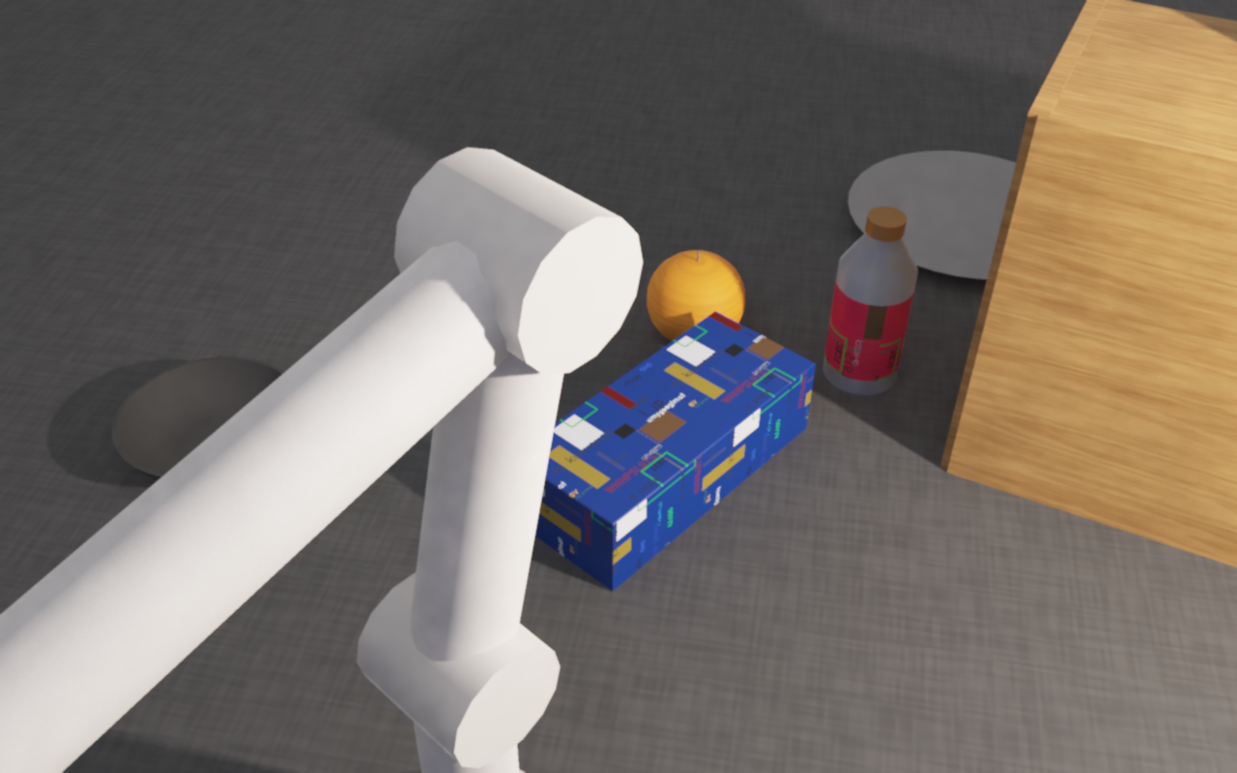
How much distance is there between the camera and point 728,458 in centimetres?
90.5

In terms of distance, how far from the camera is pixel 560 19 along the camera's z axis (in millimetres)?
1575

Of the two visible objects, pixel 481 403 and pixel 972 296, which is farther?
pixel 972 296

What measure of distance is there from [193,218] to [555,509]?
574 millimetres

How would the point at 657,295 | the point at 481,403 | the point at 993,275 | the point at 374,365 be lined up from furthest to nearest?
the point at 657,295 > the point at 993,275 > the point at 481,403 > the point at 374,365

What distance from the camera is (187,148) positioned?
4.331ft

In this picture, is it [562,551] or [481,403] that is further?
[562,551]

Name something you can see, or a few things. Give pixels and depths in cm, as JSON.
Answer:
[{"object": "bottle", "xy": [871, 306], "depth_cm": 96.6}]

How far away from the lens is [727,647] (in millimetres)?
826

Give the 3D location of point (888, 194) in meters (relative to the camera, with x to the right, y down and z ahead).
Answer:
(0.272, -0.193, 1.246)

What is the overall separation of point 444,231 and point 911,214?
33.43 inches

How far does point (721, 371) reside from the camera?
3.078ft

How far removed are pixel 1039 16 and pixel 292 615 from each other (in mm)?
1247

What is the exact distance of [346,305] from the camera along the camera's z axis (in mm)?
1110

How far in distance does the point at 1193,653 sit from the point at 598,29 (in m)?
1.04

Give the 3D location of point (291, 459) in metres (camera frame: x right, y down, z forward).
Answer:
(-0.110, 0.024, 0.415)

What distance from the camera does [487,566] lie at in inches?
20.96

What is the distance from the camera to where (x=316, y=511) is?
0.42 metres
